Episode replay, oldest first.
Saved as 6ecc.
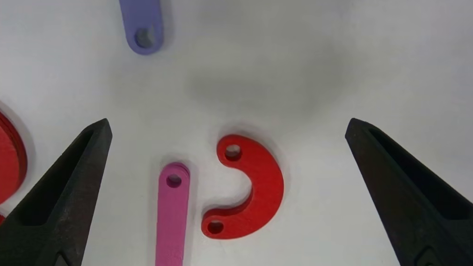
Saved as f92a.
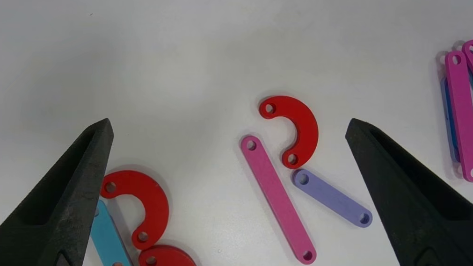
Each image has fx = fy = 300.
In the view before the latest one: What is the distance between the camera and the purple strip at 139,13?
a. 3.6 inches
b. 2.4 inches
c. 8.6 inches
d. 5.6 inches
d
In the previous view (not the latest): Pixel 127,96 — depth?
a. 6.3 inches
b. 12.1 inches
a
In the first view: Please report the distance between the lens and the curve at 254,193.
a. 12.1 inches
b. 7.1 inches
b
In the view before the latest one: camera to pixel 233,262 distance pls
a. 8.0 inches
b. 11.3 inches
a
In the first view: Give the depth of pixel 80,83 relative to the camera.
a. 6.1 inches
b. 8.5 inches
a
